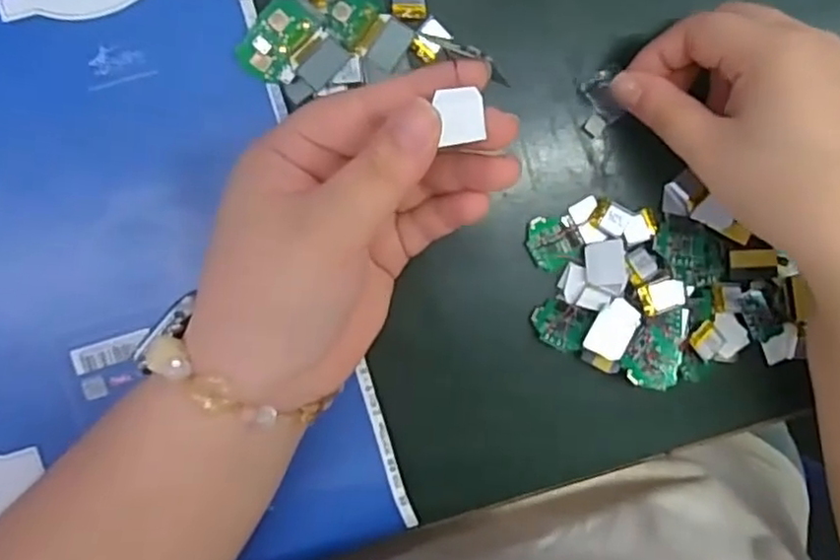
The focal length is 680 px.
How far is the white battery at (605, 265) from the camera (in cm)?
31.7
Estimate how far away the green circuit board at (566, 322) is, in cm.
31.6
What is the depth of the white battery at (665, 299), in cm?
31.6
